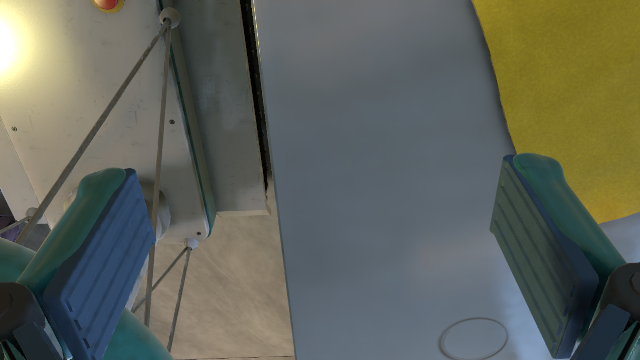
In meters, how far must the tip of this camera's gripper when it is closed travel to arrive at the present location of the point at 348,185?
0.278

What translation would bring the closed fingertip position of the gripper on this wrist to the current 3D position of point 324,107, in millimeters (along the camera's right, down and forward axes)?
(3, -59, 237)

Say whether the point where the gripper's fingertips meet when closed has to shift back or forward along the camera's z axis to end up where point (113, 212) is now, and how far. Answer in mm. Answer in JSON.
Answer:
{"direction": "back", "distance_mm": 18}

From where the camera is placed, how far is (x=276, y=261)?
50.67 inches

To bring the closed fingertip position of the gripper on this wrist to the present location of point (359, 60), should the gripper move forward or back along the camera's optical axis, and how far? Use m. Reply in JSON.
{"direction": "forward", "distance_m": 0.217}

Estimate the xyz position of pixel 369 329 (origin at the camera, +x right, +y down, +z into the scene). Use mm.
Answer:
(50, 151, 514)

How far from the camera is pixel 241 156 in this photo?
0.928 m

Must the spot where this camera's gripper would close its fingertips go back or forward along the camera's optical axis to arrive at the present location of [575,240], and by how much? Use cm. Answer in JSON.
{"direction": "back", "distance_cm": 3.5}

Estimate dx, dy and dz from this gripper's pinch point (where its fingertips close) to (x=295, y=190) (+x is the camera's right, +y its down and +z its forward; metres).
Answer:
(-0.020, 0.003, 0.279)

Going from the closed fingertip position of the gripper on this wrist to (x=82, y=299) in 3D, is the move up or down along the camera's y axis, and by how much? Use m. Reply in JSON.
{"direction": "down", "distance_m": 0.019}

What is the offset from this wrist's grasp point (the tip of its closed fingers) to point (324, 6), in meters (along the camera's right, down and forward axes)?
(0.003, -0.119, 0.196)

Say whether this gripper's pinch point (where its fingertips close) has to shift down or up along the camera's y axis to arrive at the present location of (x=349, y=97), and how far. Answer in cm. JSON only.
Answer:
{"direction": "up", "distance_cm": 6.5}

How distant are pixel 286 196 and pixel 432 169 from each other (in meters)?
0.120

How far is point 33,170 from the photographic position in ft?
2.849

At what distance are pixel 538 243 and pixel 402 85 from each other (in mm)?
266

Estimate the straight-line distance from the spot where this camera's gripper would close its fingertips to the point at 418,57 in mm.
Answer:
243

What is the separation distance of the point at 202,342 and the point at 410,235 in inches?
46.56

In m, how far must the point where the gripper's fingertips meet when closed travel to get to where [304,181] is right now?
0.275

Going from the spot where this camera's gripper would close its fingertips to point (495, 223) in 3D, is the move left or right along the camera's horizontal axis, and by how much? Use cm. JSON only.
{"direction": "right", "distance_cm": 4.7}

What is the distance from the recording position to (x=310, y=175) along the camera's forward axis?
407 mm
